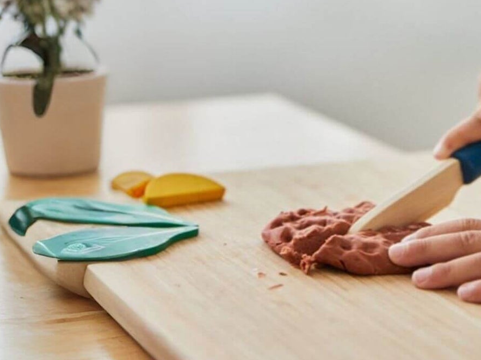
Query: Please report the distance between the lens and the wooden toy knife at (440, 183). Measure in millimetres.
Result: Looks like 970 mm.
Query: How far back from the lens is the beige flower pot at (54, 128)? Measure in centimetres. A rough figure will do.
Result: I'd estimate 115 cm.
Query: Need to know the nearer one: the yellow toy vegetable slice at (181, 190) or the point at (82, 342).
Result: The point at (82, 342) is closer to the camera.
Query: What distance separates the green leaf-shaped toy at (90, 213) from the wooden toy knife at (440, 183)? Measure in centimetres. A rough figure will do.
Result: Looks like 20 cm.
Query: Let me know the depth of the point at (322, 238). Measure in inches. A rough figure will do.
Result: It's roughly 36 in from the lens.
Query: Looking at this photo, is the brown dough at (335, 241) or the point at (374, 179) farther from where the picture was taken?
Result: Farther: the point at (374, 179)
